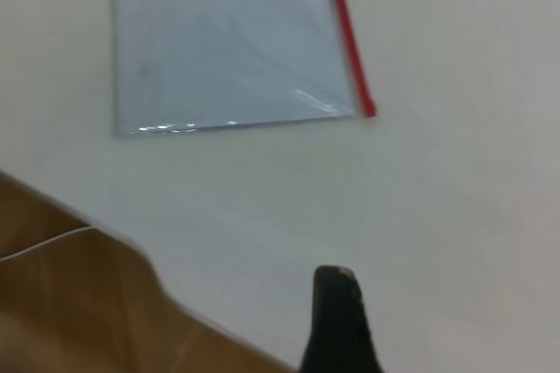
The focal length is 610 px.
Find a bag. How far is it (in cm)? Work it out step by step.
Position in the image: (219, 15)
Edges: (112, 16), (347, 10)
Size in pixels = √((347 - 112)² + (16 - 10)²) = 235 px
Physical size ≈ 23.4 cm
Distance = focal length · physical size / size in pixels = 610 · 23.4 / 235 = 60.7 cm
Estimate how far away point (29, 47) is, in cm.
58.3
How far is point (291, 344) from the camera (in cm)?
46.4
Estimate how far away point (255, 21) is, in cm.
60.9
